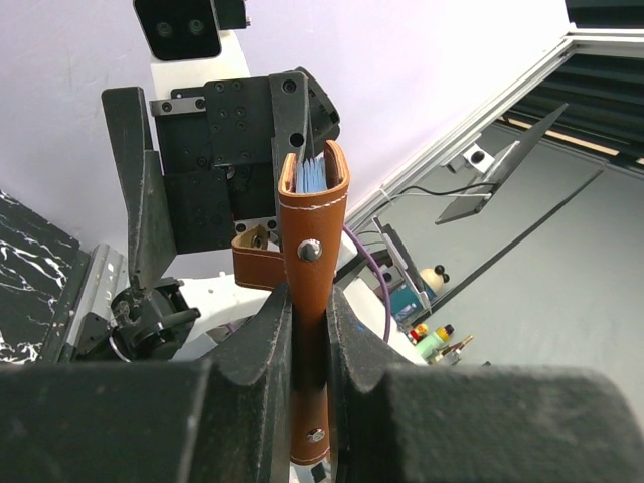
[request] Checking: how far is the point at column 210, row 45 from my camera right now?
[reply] About 22.7 cm
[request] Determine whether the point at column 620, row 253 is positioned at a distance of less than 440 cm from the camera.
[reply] Yes
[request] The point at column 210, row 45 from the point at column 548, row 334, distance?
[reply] About 280.4 cm
